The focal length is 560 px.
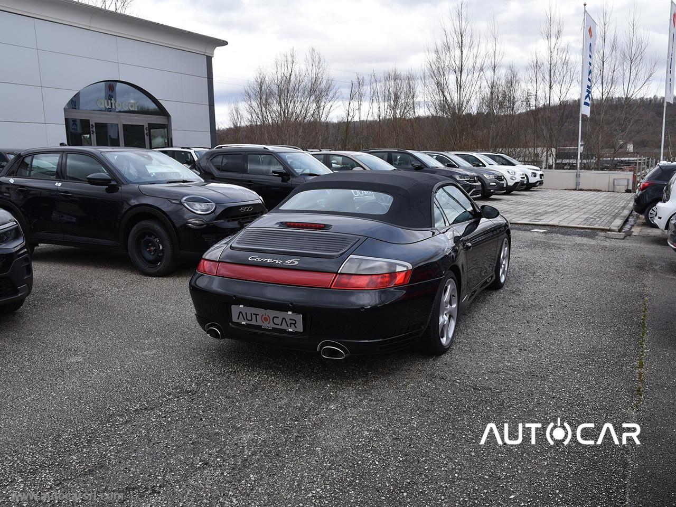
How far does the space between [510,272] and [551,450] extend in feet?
15.5

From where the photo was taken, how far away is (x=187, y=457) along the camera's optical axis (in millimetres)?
2975

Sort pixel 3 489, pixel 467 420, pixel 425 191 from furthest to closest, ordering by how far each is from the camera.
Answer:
pixel 425 191
pixel 467 420
pixel 3 489

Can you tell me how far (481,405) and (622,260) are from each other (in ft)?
20.1

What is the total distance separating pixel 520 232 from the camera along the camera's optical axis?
11.4 metres

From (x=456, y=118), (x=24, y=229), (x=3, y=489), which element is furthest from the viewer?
(x=456, y=118)

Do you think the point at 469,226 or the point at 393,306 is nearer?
the point at 393,306

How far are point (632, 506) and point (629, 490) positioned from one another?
14 centimetres

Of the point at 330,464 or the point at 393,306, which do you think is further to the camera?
the point at 393,306

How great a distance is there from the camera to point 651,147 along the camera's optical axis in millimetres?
34000

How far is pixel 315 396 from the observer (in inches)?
146

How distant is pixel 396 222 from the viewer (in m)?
4.39

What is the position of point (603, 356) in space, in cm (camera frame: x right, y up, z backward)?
(210, -82, -444)

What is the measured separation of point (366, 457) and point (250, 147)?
9.15 meters

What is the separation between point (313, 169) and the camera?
1118 cm

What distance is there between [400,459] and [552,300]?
3.84 m

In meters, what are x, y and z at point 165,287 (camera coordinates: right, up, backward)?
(-2.05, -0.40, -6.68)

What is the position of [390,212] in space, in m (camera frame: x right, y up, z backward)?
(0.42, 0.33, -4.47)

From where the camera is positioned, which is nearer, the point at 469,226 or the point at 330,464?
the point at 330,464

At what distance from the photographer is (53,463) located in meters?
2.92

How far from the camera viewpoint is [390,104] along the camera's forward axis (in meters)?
37.8

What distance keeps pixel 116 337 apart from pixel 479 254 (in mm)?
3421

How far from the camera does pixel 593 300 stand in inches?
243
